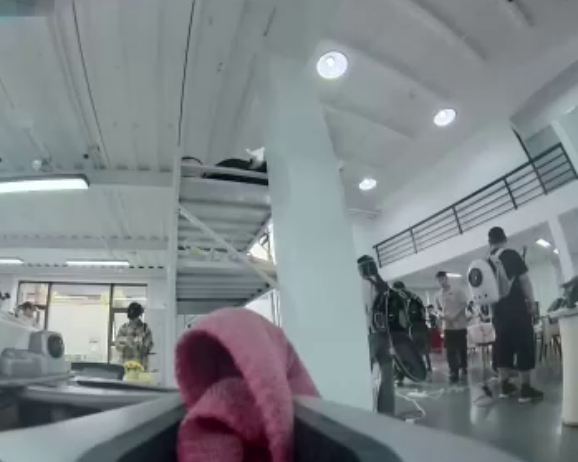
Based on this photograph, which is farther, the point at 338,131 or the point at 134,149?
the point at 338,131

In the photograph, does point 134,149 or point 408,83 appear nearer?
point 134,149

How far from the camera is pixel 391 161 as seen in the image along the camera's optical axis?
7.434m

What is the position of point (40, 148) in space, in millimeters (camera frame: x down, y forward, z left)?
(-924, 1739, 2347)

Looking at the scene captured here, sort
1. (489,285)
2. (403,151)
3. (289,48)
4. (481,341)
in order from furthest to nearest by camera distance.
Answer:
(403,151) > (481,341) > (489,285) > (289,48)

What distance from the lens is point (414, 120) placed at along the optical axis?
619.0cm

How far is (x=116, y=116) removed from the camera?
5.937ft

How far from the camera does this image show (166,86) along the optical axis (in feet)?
5.605

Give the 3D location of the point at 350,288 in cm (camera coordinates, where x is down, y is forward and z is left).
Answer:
(21.5, 93.0, -23.6)

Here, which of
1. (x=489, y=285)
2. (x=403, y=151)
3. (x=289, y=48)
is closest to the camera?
(x=289, y=48)

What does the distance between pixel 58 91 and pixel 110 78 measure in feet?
1.530

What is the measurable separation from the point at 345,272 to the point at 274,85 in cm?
102.6

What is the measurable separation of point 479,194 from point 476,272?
176.66 inches

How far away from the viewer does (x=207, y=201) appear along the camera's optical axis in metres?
1.350

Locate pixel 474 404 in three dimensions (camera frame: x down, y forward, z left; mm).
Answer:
(1518, 1749, -1800)

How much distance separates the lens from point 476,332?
3.511 metres

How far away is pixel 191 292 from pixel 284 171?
0.997m

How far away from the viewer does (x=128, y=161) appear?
2.299 meters

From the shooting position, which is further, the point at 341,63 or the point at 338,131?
the point at 338,131

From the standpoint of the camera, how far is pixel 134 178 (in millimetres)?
2400

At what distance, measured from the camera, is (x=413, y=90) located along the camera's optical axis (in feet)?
17.721

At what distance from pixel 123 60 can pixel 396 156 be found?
288.56 inches

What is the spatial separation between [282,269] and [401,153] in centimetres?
745.5
